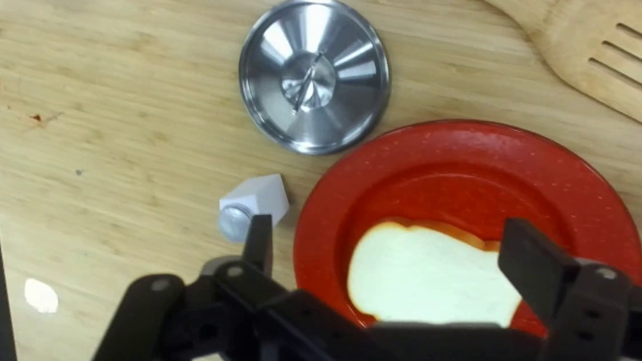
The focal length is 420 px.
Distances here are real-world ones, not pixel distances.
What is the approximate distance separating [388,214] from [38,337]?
0.522m

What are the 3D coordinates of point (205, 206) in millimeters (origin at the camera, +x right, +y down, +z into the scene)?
(-115, 26, 415)

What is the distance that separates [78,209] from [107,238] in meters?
0.044

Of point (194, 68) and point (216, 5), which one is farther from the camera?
point (194, 68)

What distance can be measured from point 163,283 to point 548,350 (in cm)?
8.6

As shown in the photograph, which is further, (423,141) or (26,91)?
(26,91)

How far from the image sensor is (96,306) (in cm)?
51.2

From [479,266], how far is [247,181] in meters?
0.208

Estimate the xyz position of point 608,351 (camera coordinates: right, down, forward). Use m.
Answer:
(0.054, 0.032, 0.081)

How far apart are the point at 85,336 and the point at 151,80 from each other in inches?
14.48

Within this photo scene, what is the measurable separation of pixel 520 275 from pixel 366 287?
0.226 meters

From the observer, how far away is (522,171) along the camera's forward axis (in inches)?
12.12

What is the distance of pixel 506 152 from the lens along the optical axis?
0.306 m

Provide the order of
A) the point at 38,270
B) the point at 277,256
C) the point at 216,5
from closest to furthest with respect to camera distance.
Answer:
the point at 216,5, the point at 277,256, the point at 38,270

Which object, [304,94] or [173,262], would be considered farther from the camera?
[173,262]

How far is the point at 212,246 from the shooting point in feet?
1.414

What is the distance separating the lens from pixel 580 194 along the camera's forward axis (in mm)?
299

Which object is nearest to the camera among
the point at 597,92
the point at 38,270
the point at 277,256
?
the point at 597,92

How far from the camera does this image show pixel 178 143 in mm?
396

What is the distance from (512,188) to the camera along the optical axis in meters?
0.321

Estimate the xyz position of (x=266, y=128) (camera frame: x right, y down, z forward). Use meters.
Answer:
(-0.046, -0.045, 0.358)

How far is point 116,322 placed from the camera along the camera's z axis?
0.305 feet

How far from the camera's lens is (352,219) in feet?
1.201
